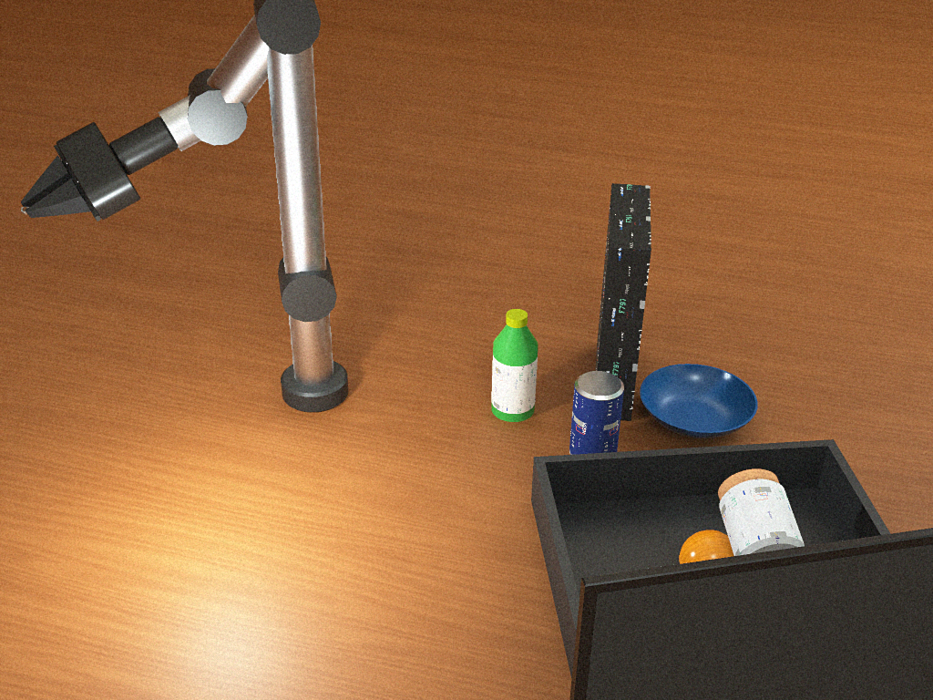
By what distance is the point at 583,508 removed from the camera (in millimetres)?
1451

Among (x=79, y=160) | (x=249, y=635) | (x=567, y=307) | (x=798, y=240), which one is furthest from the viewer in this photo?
(x=798, y=240)

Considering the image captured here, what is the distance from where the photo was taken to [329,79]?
275.8 cm

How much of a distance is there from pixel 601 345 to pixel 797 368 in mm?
377

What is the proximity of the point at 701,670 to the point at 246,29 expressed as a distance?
0.941 m

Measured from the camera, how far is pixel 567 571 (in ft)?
4.120

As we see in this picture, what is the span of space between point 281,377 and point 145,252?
0.536 m

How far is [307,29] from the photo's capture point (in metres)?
1.316

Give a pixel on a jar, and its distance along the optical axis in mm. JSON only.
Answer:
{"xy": [757, 513], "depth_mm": 1261}

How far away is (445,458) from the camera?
1.538 m

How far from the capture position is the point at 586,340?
1789mm

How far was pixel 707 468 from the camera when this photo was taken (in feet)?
4.758

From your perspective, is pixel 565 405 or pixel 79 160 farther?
pixel 565 405

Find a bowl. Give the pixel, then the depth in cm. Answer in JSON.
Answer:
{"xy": [698, 400], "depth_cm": 164.9}

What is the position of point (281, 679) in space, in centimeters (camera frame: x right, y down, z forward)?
(-20.4, 36.2, 121.8)

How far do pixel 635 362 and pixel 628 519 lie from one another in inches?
9.29

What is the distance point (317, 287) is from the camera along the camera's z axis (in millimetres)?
1512

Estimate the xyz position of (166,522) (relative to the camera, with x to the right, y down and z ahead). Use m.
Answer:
(-0.386, 0.222, 1.423)

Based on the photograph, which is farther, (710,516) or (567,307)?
(567,307)
